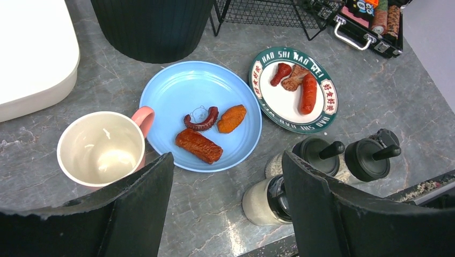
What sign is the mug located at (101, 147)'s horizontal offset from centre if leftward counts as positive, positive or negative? Positive
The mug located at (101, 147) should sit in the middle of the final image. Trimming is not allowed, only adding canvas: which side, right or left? Left
